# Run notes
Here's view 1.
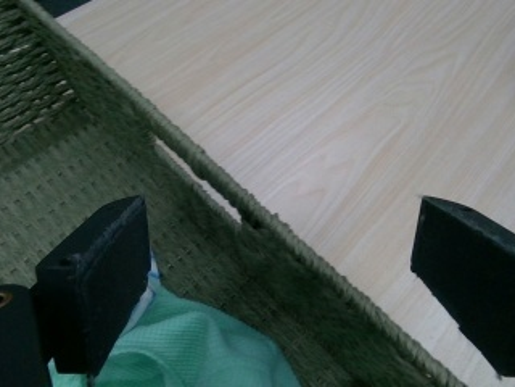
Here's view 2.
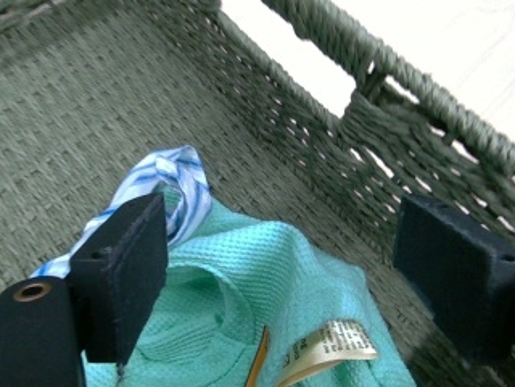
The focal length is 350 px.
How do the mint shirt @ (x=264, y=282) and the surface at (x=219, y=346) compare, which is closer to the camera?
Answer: The mint shirt @ (x=264, y=282)
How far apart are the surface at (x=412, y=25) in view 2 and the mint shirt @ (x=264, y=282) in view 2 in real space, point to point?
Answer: 24.0cm
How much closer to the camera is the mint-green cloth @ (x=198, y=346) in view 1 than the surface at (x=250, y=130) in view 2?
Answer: 4.2cm
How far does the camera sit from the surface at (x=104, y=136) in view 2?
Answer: 22.0cm
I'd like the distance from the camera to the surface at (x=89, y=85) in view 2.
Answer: 23.2cm
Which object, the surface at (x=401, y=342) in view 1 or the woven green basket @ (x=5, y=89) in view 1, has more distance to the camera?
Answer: The woven green basket @ (x=5, y=89) in view 1
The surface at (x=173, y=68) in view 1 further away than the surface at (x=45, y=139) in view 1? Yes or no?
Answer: Yes
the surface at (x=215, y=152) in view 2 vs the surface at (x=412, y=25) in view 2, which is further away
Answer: The surface at (x=412, y=25) in view 2
